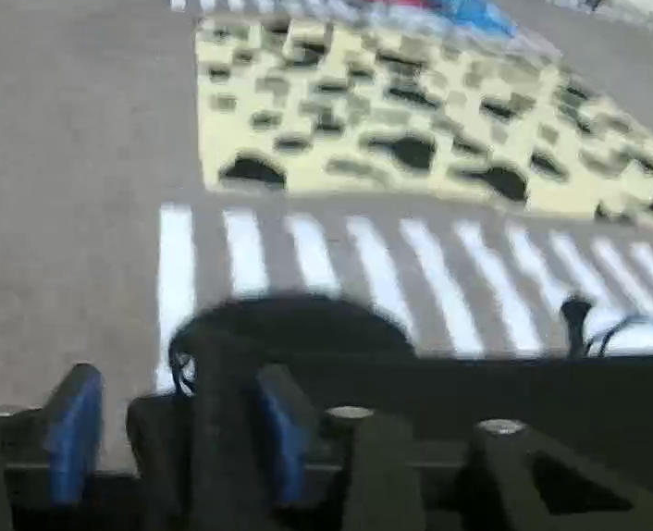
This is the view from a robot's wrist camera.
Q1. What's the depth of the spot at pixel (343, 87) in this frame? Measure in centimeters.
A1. 40.4

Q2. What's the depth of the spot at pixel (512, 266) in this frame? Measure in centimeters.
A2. 27.2

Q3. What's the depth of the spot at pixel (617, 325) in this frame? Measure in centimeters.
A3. 25.1

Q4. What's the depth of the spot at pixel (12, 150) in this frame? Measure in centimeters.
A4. 27.9

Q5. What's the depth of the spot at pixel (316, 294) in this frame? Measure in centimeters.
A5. 23.5

